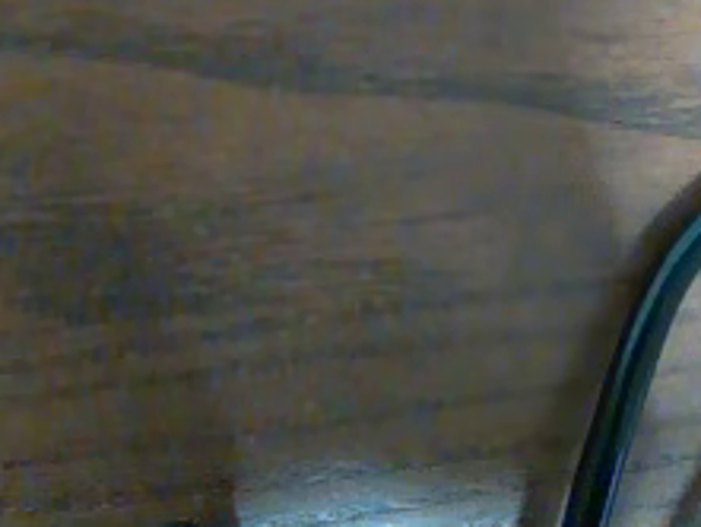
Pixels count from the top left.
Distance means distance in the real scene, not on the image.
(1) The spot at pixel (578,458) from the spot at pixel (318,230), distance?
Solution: 3.7cm
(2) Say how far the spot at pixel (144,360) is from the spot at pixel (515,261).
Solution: 3.7cm
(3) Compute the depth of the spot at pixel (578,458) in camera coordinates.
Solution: 10.7cm
